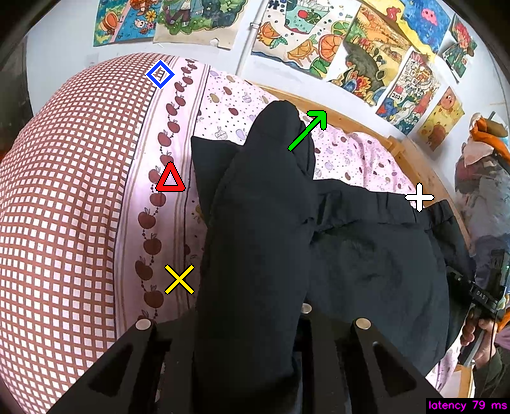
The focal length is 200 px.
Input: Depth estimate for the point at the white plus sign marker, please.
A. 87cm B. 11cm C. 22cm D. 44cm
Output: D. 44cm
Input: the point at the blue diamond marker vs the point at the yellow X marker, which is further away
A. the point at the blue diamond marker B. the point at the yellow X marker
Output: A. the point at the blue diamond marker
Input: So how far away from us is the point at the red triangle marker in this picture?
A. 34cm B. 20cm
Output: B. 20cm
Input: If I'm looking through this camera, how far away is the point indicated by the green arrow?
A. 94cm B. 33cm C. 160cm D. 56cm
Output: D. 56cm
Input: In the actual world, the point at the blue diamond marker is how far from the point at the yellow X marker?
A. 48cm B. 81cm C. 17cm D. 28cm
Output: D. 28cm
